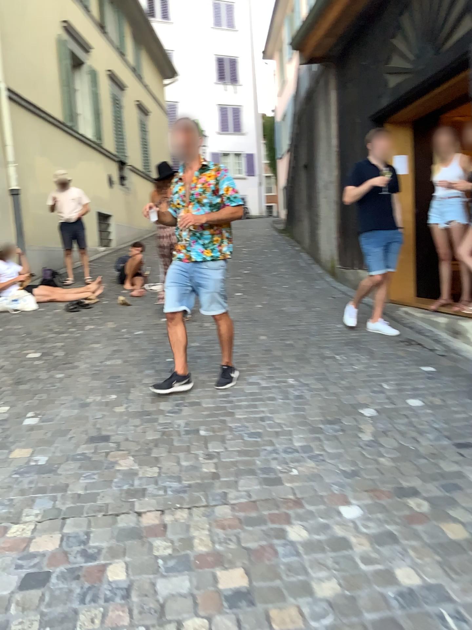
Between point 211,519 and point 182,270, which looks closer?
point 211,519

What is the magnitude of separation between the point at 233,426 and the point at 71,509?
1.09 m

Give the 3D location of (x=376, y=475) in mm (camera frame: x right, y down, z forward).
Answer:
(671, 793, 2486)

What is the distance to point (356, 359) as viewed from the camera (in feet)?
13.8

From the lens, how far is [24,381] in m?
3.86

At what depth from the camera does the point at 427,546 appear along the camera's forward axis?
1.99m

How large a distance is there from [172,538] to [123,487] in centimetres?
46

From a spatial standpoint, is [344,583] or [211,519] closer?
[344,583]

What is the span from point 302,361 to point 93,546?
246 centimetres

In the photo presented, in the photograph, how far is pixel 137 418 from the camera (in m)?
3.18

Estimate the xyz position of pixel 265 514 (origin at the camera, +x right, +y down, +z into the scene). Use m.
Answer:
(0.13, 0.87, 2.21)

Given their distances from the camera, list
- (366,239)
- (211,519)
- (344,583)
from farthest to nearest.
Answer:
(366,239) → (211,519) → (344,583)

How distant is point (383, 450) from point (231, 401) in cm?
109

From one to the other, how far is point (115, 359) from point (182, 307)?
3.57 ft

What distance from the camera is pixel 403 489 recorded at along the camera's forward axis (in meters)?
2.36

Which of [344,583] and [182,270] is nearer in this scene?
[344,583]

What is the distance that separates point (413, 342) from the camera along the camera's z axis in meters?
4.64

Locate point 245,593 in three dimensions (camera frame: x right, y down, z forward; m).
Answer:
(0.04, 0.96, 1.77)

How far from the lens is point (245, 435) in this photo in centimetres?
295

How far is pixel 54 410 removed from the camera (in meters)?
3.31

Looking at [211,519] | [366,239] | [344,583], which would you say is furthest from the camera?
[366,239]

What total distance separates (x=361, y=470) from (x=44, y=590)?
4.85ft

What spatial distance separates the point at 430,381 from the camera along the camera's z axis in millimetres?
3711
